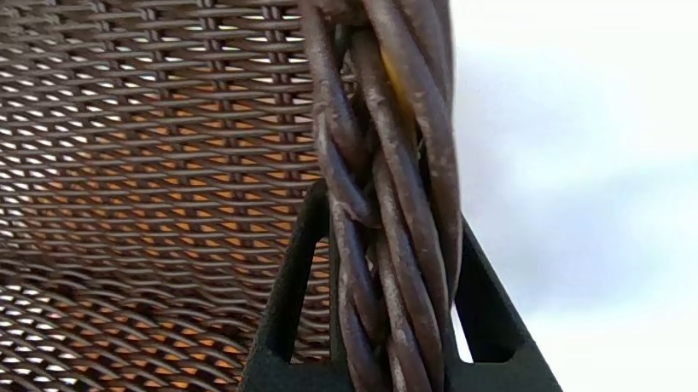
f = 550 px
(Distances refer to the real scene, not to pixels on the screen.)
d(pixel 656,249, pixel 506,89): 12.7 centimetres
viewer distance to pixel 688,55: 29.9 centimetres
range pixel 638,308 to pixel 597,218: 5.7 centimetres
distance camera to pixel 665,94: 30.7 centimetres
range to pixel 638,308: 32.9 centimetres
distance from camera to pixel 656,249: 32.0 centimetres
pixel 665,94–pixel 621,390 distance: 17.8 centimetres
distance from camera to pixel 621,390: 34.1 centimetres
